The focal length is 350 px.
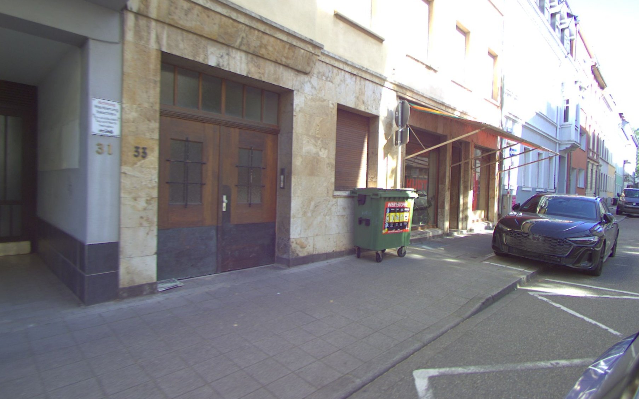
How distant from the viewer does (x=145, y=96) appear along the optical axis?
164 inches

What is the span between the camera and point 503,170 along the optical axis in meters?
13.2

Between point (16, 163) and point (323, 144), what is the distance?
5.47 m

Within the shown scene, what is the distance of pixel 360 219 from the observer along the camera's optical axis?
21.8 ft

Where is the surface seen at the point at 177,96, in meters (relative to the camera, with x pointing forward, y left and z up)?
(4.79, 1.96, 1.36)

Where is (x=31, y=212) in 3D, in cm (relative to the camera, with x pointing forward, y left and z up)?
(635, 523, -22)

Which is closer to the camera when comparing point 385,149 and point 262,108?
point 262,108

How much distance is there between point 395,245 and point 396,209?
0.69 m

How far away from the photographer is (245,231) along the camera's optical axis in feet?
18.8

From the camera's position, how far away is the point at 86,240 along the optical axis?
3.84 m

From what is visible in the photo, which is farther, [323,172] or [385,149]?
[385,149]

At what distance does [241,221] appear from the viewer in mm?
5688

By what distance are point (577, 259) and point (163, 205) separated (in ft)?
23.1

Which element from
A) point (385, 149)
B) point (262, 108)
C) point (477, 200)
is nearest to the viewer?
point (262, 108)

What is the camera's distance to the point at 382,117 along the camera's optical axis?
7.64 m

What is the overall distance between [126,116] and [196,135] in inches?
43.7

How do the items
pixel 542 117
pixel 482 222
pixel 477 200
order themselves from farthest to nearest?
pixel 542 117
pixel 477 200
pixel 482 222

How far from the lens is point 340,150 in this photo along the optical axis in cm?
715

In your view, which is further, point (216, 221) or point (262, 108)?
point (262, 108)

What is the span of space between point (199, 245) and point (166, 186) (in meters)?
0.96

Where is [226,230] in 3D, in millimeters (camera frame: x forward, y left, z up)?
(5444, 1444, -462)

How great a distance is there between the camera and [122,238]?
406cm

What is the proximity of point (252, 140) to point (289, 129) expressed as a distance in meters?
0.64
